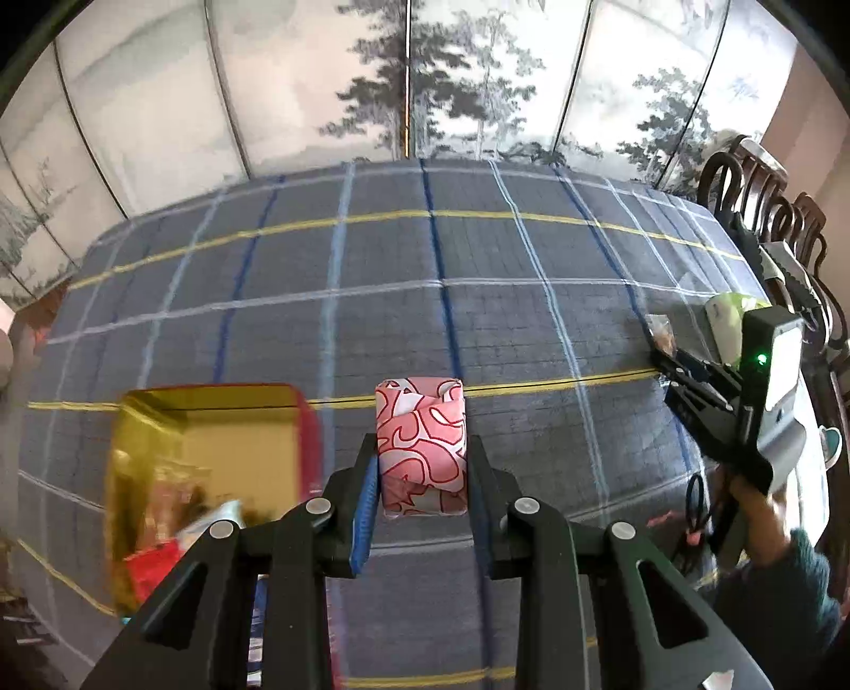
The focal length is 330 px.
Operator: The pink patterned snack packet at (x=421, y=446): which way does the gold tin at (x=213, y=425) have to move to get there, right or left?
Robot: right
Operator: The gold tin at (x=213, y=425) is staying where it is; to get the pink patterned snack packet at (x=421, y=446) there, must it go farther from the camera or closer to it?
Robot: farther
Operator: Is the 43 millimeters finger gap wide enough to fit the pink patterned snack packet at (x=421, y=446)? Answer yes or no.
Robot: yes
